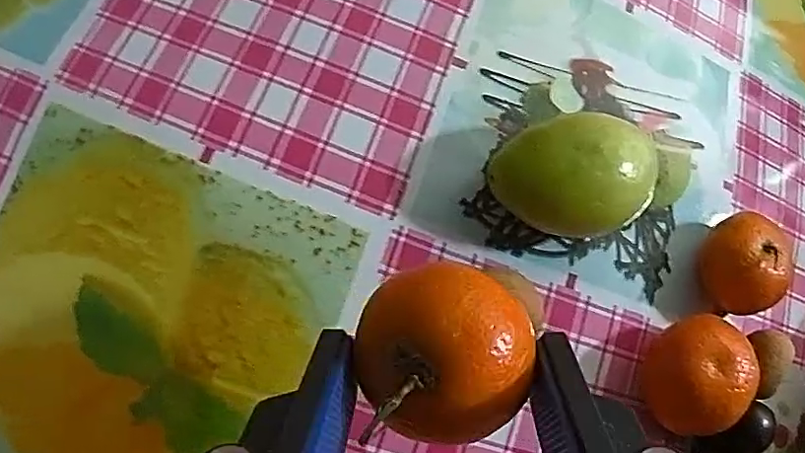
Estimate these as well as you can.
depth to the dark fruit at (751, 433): 0.175m
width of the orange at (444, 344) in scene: 0.034m
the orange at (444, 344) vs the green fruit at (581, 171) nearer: the orange
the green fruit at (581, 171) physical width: 0.038m
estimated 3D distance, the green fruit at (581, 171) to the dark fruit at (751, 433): 0.111m
